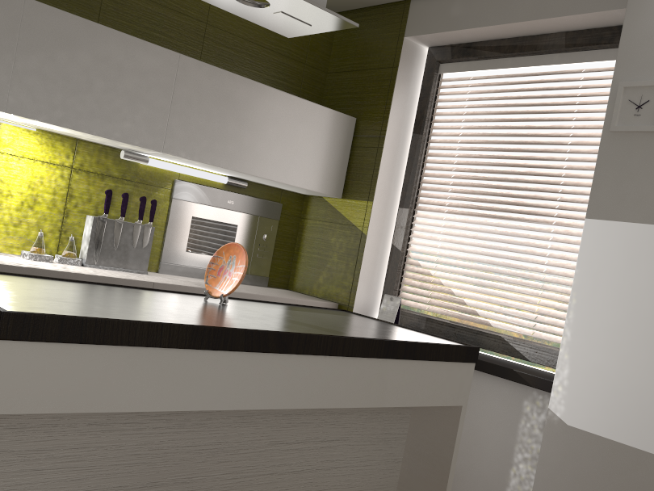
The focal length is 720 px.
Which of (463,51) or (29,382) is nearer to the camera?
(29,382)

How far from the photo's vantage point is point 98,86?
9.55ft

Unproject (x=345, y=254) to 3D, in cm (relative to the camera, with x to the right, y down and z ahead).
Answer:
(10, 5, 375)

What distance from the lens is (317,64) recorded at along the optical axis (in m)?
4.03

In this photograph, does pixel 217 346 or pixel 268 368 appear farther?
pixel 268 368

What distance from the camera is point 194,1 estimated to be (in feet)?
11.5

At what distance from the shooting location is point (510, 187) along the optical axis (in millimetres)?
3272

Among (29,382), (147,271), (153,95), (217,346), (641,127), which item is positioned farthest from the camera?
(147,271)

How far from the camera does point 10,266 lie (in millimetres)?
2646

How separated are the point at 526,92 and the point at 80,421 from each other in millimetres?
11434

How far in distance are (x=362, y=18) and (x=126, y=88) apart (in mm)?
1494

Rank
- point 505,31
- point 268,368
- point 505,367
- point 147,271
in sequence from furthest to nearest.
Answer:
point 147,271
point 505,31
point 505,367
point 268,368

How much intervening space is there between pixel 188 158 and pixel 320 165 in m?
0.76

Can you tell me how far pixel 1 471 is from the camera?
157cm

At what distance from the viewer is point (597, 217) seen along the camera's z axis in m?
2.60

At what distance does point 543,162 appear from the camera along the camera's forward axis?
39.4 ft

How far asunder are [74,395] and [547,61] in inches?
101

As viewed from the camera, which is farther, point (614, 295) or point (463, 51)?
point (463, 51)

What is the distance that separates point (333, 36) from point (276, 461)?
2.71m

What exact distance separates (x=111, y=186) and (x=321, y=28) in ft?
5.27

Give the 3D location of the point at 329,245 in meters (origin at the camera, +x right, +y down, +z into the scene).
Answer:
(0.01, 0.00, 3.86)

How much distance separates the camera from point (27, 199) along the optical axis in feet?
10.2

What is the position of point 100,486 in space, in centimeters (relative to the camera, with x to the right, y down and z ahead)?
(-54, 58, 172)
